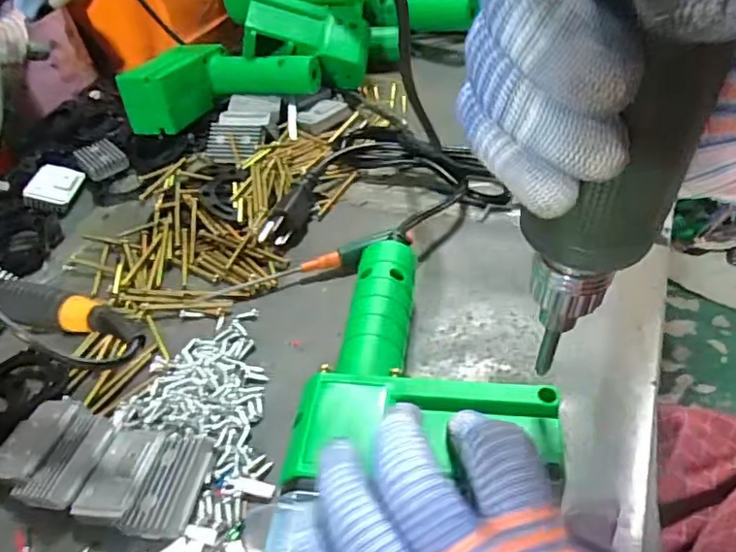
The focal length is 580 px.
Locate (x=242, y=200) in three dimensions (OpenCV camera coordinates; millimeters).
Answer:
(-94, -57, 436)

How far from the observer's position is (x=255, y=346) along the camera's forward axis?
346 millimetres

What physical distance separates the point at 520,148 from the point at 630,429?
20.4 centimetres

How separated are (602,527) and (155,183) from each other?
40.8cm

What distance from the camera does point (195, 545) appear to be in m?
0.261

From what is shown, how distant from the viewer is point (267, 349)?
345mm

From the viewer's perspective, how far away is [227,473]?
0.286 meters

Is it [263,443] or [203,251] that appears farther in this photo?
[203,251]

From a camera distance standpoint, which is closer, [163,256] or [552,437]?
[552,437]

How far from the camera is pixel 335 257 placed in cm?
38.4

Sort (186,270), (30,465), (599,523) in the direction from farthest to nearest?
(186,270) → (30,465) → (599,523)

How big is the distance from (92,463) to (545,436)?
21.6cm

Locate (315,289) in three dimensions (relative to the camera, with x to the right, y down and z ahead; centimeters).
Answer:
(-3.4, 0.9, 37.8)

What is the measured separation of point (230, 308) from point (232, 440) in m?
0.100

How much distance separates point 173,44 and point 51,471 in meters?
0.462

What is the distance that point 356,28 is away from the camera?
542 millimetres

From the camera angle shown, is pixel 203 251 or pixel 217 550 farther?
pixel 203 251

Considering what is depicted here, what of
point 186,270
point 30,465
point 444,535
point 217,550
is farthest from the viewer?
point 186,270

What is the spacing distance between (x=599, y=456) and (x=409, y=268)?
0.135 meters

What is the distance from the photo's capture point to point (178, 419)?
0.306 metres

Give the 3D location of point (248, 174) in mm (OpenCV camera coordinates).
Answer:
(-95, -81, 462)

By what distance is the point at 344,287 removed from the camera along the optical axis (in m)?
0.375

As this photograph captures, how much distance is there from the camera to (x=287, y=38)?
1.721 ft
